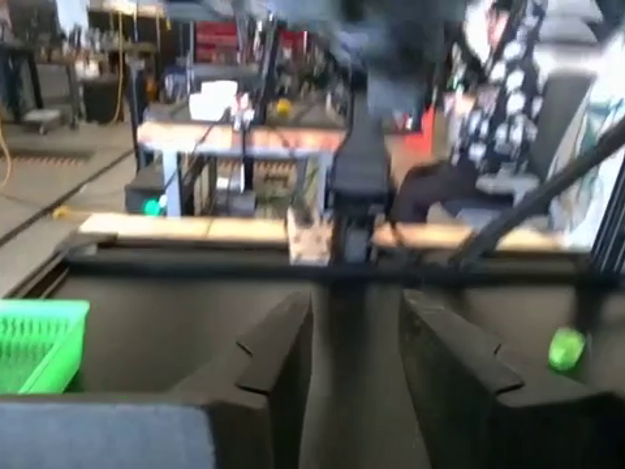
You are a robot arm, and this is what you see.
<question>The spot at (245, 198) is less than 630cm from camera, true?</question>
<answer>yes</answer>
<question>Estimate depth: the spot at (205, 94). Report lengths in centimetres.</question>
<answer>roughly 177.4cm</answer>
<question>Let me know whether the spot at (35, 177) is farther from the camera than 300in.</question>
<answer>no</answer>
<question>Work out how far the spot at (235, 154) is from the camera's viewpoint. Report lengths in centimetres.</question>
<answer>roughly 149.2cm</answer>
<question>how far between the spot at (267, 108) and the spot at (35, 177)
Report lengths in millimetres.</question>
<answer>roughly 2758mm</answer>
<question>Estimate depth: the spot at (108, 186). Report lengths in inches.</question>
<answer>roughly 131.9in</answer>
